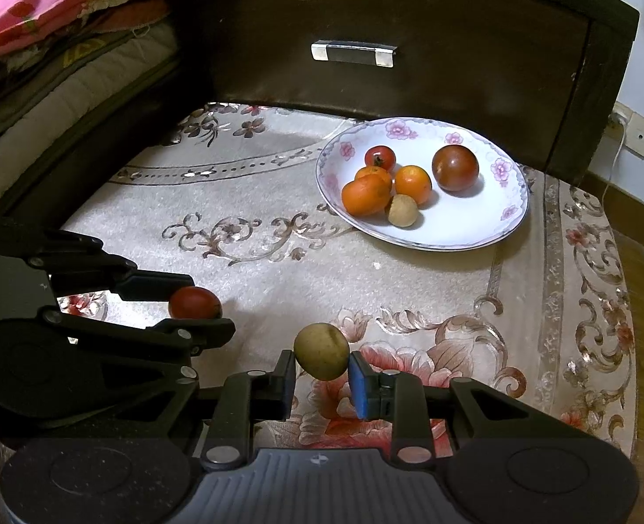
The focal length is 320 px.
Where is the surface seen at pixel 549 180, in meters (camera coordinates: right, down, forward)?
(0.237, -0.089, 0.273)

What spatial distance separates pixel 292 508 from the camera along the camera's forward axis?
0.129 feet

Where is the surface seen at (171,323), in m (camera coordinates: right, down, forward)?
(-0.070, 0.028, 0.137)

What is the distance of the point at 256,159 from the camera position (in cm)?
33.2

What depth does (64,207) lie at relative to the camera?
11.83 inches

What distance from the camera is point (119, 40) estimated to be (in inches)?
11.43

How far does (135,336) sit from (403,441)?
104 mm

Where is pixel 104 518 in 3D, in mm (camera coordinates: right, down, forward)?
(-33, 38, 29)

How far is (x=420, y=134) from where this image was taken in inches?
12.02

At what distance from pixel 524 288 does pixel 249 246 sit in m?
0.21

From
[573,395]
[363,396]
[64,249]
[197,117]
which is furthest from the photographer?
[197,117]

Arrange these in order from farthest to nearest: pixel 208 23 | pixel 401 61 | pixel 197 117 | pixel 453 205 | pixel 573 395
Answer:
pixel 197 117, pixel 208 23, pixel 401 61, pixel 453 205, pixel 573 395

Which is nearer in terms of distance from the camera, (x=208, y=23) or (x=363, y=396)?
(x=363, y=396)

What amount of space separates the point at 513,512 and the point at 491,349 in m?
0.17

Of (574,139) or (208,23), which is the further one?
(208,23)

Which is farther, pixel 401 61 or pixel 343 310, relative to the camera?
pixel 401 61

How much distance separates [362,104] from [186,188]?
0.708 feet

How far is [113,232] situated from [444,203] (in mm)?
316

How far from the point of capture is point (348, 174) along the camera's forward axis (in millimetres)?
284

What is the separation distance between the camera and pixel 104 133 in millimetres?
328

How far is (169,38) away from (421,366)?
511 mm

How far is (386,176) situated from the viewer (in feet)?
0.84

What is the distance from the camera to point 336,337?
5.56 inches
